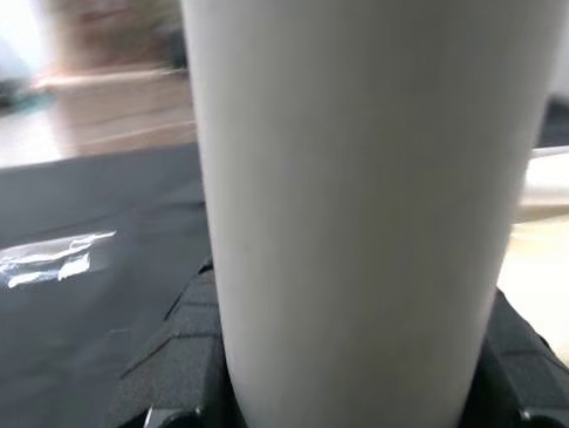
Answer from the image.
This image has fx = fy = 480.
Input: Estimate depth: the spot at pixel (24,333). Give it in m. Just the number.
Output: 0.295
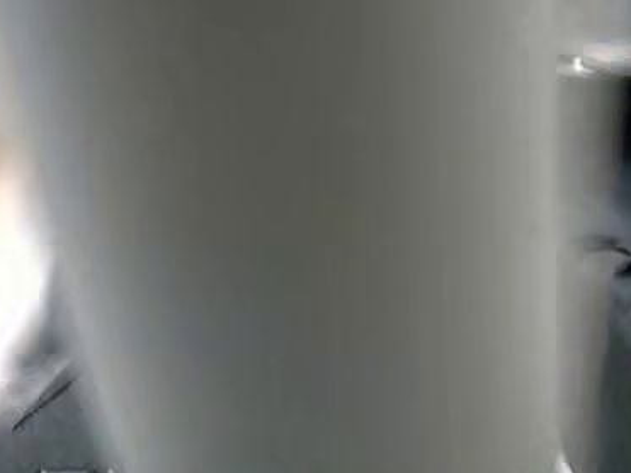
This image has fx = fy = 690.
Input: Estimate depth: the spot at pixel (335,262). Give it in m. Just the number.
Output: 0.050
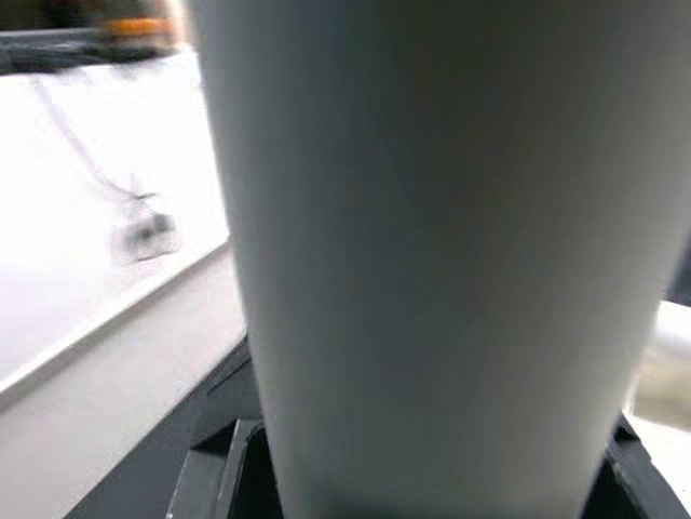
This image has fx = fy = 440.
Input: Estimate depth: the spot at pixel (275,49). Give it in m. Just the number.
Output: 0.039
